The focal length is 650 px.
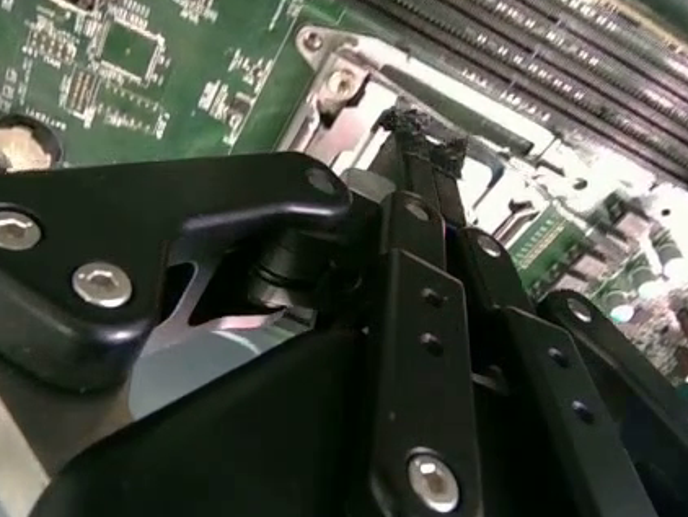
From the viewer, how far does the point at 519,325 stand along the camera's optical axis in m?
0.097

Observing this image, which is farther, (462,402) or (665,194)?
(665,194)

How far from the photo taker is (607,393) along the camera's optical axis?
104mm

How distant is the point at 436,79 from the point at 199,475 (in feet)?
0.467

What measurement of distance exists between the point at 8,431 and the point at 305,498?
31 mm

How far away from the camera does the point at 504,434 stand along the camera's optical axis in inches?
3.35

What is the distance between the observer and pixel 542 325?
0.099 m

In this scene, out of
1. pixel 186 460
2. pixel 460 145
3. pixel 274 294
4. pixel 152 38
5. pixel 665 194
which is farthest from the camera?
pixel 665 194

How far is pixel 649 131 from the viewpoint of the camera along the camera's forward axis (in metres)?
0.184

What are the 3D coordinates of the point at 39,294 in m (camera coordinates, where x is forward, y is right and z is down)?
(0.068, -0.032, 0.004)

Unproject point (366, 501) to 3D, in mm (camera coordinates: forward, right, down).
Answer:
(62, 2, 23)

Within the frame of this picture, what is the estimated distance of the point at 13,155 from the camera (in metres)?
0.206

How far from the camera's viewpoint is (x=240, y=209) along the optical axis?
96 mm

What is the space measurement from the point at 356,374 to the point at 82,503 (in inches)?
1.41

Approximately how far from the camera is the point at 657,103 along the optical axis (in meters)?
0.180

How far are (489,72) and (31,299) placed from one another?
142mm

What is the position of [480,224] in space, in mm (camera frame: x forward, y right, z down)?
(208, 44, -11)

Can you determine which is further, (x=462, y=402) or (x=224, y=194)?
(x=224, y=194)

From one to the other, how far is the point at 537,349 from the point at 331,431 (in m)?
0.034

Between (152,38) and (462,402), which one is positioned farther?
(152,38)

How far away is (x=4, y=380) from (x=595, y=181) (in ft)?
0.581

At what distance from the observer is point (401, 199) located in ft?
0.405

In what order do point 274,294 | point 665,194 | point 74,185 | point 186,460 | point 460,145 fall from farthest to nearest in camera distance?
point 665,194 > point 460,145 > point 274,294 > point 74,185 > point 186,460
